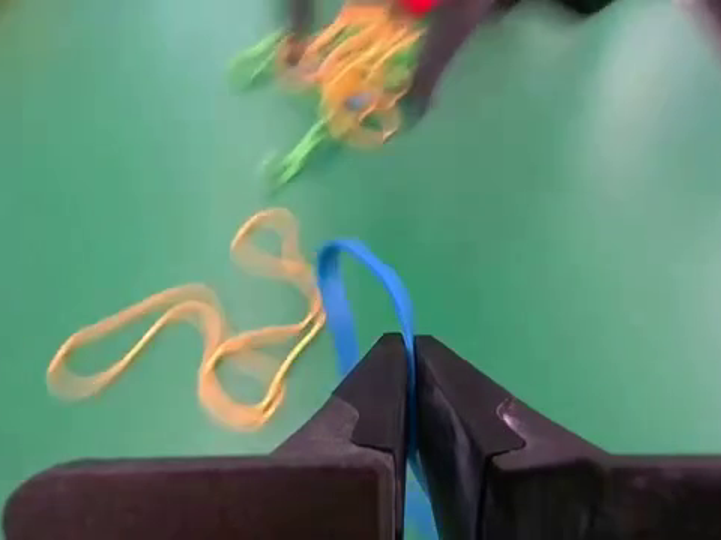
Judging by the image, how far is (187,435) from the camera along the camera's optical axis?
0.763 ft

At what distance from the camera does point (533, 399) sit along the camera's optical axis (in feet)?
0.81

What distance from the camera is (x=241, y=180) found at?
315 millimetres

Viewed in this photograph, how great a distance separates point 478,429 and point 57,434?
239 mm

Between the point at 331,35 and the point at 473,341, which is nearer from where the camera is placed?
the point at 473,341

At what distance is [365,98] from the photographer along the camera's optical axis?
0.34 m

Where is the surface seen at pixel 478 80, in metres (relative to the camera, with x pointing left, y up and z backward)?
(-0.090, 0.145, -0.371)

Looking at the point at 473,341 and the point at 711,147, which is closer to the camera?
the point at 473,341

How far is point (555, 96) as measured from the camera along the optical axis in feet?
1.20

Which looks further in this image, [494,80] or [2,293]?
[494,80]

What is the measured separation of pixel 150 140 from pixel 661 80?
1.271ft

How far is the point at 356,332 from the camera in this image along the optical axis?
0.26 meters

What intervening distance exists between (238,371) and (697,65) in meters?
0.42

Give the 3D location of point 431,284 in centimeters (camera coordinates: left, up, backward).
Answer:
(-4.1, -0.8, -27.9)

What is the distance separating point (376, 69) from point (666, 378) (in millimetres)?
264

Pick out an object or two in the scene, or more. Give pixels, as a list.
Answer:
- blue rubber band (362,293)

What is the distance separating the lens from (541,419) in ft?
0.22

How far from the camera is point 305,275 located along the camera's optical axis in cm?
28.0
